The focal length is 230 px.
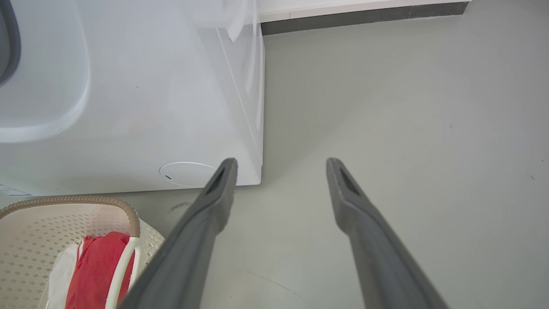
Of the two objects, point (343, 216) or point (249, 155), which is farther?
point (249, 155)

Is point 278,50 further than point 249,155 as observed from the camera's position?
Yes

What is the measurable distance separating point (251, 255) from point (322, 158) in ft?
0.81

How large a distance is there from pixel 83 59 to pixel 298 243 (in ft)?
1.31

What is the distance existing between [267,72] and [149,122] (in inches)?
18.96

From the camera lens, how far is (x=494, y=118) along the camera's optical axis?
0.50 meters

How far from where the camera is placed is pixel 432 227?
1.321 feet

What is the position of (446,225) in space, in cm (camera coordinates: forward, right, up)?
(40.0, 31.3, -13.0)

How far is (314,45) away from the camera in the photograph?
0.73 meters

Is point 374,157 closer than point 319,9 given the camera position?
Yes

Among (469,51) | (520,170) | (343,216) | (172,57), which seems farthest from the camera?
(469,51)

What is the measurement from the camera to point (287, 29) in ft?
2.56

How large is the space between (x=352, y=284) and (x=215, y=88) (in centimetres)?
37.1

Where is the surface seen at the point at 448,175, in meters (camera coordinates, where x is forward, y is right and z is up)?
(0.448, 0.355, -0.043)

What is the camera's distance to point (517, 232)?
0.38 m

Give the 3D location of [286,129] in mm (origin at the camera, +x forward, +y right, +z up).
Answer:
(563, 30, 63)

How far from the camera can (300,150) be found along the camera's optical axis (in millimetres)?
525

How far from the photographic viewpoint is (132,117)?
0.27 m

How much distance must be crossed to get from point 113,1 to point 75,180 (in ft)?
1.34

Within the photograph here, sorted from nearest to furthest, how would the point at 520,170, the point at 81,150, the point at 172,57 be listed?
the point at 172,57, the point at 81,150, the point at 520,170

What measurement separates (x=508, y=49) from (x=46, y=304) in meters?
1.28

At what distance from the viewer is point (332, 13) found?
71.5 centimetres

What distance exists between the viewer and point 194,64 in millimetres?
210
